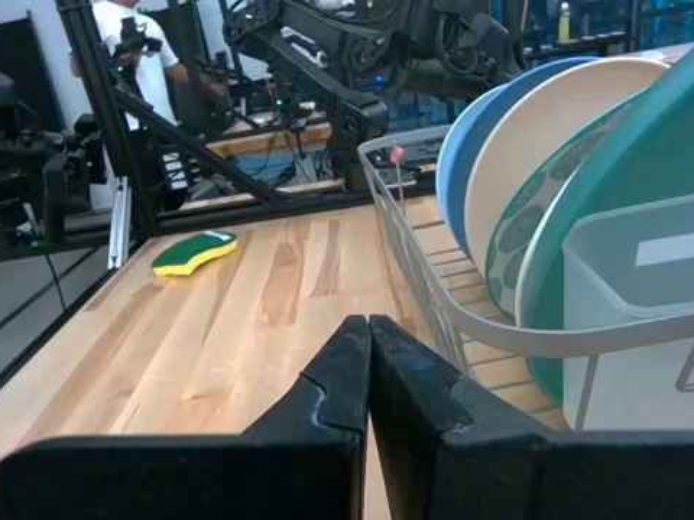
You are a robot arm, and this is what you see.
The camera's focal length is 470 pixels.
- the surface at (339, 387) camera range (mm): 71
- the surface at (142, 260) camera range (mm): 686
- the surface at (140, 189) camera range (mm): 746
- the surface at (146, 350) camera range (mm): 450
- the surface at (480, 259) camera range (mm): 363
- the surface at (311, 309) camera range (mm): 476
